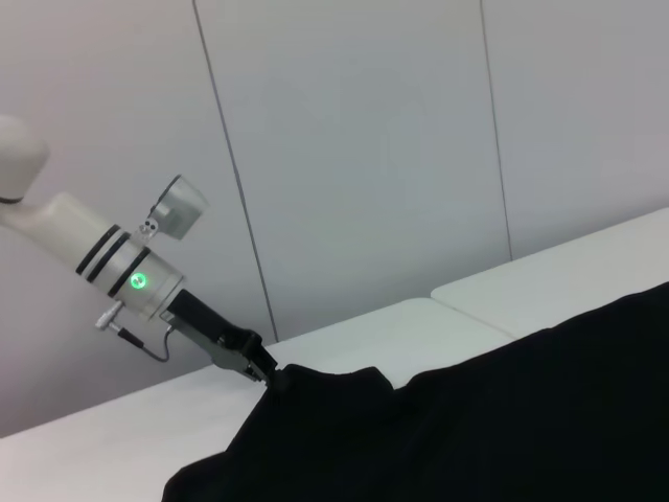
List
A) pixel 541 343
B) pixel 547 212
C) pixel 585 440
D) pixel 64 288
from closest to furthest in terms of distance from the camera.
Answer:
pixel 585 440
pixel 541 343
pixel 64 288
pixel 547 212

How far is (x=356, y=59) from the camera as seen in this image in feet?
2.806

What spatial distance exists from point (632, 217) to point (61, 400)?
899mm

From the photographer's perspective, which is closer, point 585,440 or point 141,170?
point 585,440

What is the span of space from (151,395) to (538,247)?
624 mm

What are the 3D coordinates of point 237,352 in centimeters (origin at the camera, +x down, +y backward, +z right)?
(9.5, -60.2, -9.8)

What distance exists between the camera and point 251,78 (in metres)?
0.823

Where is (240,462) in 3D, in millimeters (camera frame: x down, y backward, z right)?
(180, -547, -86)

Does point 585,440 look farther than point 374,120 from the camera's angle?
No

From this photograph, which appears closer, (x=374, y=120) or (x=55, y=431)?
(x=55, y=431)

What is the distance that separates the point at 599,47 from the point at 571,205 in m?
0.237

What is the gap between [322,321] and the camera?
92.5 centimetres

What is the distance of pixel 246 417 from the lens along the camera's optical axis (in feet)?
2.118

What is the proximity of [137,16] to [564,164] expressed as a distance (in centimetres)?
64.5

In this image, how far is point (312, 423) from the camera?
0.583 metres

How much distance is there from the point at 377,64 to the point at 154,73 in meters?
0.293

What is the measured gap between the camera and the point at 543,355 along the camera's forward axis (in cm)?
63.4

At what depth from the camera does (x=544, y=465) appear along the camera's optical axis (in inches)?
18.65

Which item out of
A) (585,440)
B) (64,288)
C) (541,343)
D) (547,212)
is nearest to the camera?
(585,440)

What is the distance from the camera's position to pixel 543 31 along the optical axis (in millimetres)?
917

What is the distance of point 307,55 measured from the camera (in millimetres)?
836

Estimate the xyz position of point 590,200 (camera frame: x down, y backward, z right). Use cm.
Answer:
(-8.4, -101.3, 39.6)

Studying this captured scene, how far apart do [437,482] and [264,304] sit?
1.531ft
